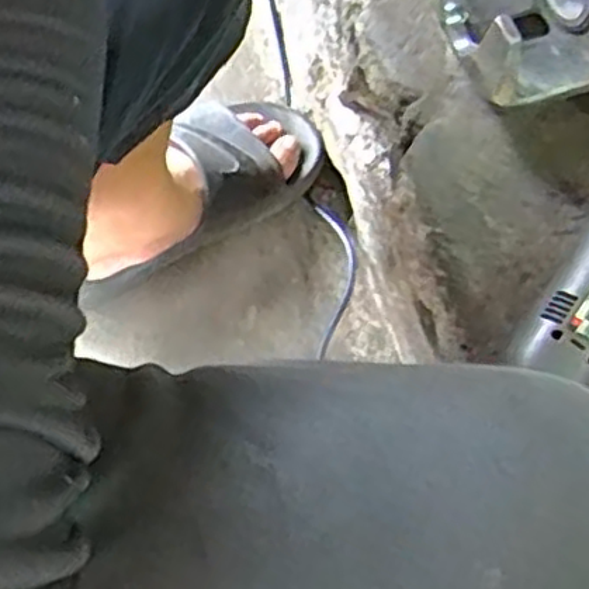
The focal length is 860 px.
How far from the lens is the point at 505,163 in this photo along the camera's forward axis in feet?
1.77

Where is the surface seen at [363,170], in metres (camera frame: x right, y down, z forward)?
(0.054, -0.099, 0.689)

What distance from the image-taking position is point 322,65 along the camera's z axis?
688mm

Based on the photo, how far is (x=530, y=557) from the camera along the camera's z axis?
0.22 m

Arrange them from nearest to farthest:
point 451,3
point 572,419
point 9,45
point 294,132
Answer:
point 9,45 < point 572,419 < point 451,3 < point 294,132

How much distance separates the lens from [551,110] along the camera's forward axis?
545 millimetres

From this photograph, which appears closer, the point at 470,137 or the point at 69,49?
the point at 69,49

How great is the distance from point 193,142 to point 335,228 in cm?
14.6

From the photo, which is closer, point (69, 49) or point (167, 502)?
point (69, 49)

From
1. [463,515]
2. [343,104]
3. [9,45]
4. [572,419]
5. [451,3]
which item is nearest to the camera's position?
[9,45]

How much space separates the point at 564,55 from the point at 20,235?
448 mm

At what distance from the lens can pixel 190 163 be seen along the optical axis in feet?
2.28

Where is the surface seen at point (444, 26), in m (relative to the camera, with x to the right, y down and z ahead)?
(0.096, -0.173, 0.552)

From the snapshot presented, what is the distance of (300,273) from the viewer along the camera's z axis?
761 mm

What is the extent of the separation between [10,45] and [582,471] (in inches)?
7.16

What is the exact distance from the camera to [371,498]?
23.1cm

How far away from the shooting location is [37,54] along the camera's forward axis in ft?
0.65

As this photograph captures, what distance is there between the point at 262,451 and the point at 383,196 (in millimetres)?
447

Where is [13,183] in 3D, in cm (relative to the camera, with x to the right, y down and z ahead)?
(-6.4, -2.5, 19.2)

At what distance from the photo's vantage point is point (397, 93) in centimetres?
57.5

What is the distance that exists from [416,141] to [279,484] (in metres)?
0.37

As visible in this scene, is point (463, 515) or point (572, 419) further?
point (572, 419)
